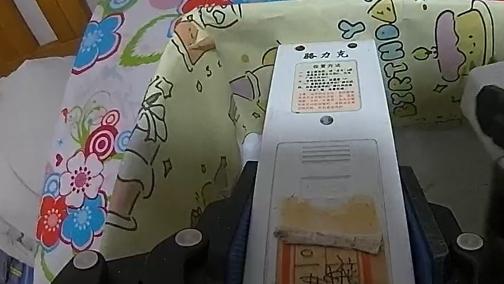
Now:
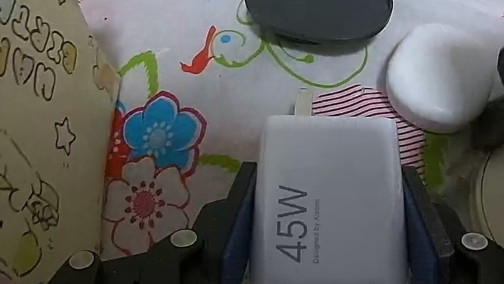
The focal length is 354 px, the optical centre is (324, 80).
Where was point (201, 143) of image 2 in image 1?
out of view
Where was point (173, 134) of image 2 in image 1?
out of view
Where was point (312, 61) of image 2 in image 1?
out of view
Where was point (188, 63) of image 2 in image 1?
out of view
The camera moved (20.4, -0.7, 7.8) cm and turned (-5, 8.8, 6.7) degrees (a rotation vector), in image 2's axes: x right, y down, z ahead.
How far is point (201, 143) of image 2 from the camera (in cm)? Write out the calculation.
Same point in image 1: out of view, so can't triangulate
Estimated depth ≈ 14.1 cm
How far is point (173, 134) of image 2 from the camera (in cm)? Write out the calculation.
Same point in image 1: out of view, so can't triangulate
Estimated depth ≈ 14.3 cm
